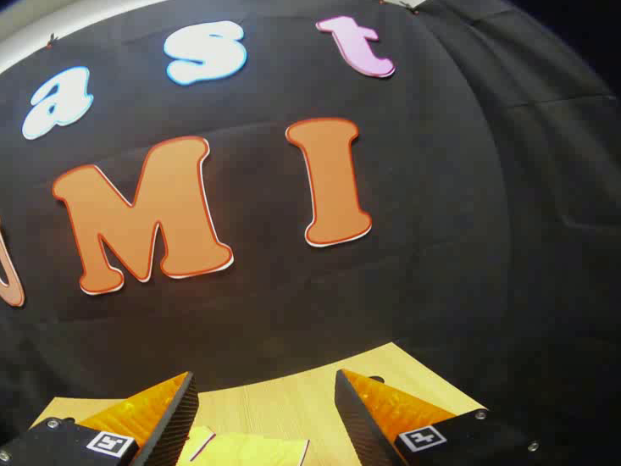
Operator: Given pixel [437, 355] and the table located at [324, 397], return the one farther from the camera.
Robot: Pixel [437, 355]
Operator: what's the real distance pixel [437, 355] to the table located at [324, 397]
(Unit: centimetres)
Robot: 35.7 centimetres
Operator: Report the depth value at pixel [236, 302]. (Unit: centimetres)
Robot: 53.8 centimetres
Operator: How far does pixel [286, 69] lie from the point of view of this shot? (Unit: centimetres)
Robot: 52.6 centimetres
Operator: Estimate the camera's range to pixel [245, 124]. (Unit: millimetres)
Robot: 508 millimetres
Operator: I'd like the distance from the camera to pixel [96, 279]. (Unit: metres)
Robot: 0.442 metres
